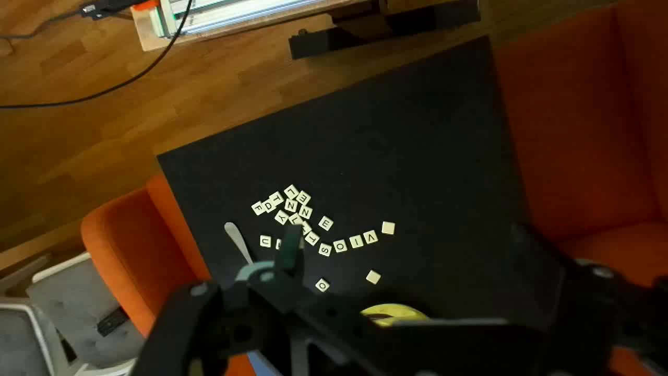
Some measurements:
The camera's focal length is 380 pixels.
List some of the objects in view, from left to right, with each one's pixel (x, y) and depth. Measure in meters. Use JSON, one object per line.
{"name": "white plastic knife", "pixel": [231, 230], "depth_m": 0.670}
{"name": "white letter tile", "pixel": [340, 246], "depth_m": 0.634}
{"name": "white letter tile", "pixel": [356, 241], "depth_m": 0.625}
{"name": "white letter tile", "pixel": [388, 227], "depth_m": 0.605}
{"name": "orange armchair", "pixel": [585, 95], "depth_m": 0.755}

